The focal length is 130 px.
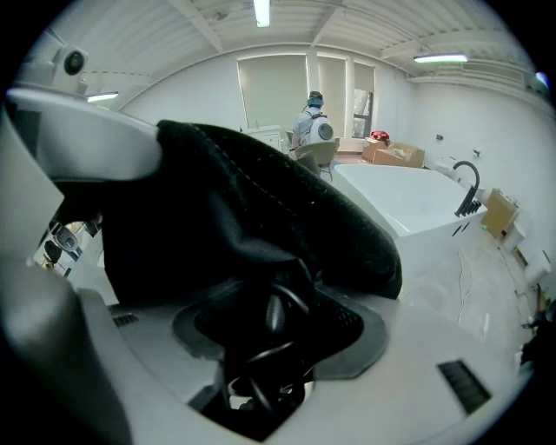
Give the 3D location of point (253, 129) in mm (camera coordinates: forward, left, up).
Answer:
(2637, 569, 2084)

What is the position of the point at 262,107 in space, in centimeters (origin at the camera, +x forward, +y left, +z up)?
(250.8, 35.6, 263.6)

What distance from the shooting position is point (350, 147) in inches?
124.61

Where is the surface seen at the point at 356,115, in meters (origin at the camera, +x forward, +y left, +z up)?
(2.807, -2.244, 2.982)

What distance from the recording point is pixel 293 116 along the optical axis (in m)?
2.707

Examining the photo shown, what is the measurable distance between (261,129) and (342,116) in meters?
2.185

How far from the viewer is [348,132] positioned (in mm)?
2936

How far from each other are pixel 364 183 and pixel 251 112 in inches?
125.43

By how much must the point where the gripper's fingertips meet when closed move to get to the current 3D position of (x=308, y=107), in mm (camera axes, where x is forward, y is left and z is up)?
(1154, -376, 1396)

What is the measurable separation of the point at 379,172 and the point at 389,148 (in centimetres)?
196.8

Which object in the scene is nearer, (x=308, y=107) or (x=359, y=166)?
(x=359, y=166)

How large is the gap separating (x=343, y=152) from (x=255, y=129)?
2.469 metres

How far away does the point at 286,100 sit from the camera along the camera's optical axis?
2.449m

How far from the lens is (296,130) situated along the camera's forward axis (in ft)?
4.548

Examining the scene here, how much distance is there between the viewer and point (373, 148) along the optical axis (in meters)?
2.475

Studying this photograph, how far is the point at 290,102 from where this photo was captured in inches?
97.78

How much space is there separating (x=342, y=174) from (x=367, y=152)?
9.752ft

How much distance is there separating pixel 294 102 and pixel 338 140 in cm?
140.7

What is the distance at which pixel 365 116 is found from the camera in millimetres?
2798

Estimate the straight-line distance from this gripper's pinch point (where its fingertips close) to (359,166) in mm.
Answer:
1124

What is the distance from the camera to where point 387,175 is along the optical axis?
2.609 ft
